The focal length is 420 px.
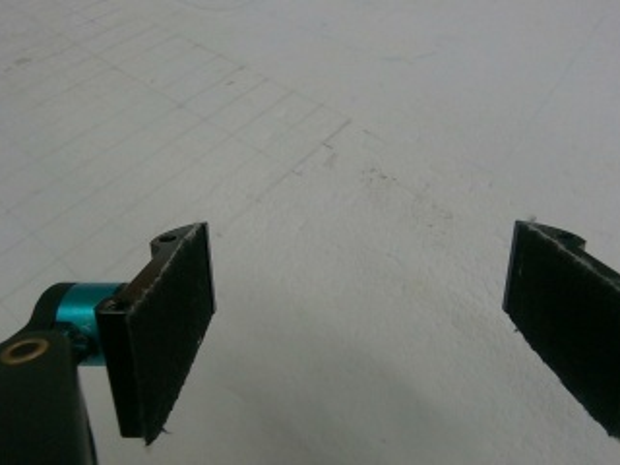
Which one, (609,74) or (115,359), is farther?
(609,74)

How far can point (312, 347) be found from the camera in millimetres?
145

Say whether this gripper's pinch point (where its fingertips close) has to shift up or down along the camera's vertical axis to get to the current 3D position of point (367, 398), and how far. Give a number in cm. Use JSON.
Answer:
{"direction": "down", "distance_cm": 4.7}

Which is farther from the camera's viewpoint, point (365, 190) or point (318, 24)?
point (318, 24)

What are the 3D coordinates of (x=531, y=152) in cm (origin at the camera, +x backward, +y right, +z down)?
(-20.7, 11.1, -4.0)

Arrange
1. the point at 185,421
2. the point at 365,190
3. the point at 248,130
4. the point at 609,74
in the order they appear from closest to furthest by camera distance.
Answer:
the point at 185,421 → the point at 365,190 → the point at 248,130 → the point at 609,74

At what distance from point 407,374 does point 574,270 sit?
0.250 ft

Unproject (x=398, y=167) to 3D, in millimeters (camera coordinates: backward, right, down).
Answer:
(-199, 42, -31)

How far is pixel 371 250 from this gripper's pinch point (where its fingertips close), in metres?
0.06

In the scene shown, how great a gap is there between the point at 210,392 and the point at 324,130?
13.6cm

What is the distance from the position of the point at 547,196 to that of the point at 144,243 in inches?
6.97

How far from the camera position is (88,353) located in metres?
0.07

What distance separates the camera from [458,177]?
0.643 ft

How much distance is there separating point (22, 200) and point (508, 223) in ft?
0.69

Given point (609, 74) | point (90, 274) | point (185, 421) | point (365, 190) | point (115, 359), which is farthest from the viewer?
point (609, 74)

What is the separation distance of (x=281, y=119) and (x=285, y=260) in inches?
3.48

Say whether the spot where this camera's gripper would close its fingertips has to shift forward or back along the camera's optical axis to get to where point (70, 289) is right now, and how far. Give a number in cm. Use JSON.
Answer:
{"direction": "back", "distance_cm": 3.4}

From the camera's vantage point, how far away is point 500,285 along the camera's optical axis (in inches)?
6.33

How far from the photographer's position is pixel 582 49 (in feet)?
0.88

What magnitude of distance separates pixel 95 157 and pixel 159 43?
105 mm

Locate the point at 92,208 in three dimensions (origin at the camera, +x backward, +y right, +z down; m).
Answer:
(-0.182, -0.094, -0.010)

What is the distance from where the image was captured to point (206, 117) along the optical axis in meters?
0.22

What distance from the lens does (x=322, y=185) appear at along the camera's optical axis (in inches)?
7.54

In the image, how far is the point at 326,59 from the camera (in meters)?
0.26

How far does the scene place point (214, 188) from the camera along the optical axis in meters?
0.19

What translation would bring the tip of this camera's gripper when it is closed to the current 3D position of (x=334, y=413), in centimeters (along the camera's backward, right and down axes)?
(-2.0, -0.3, 5.1)
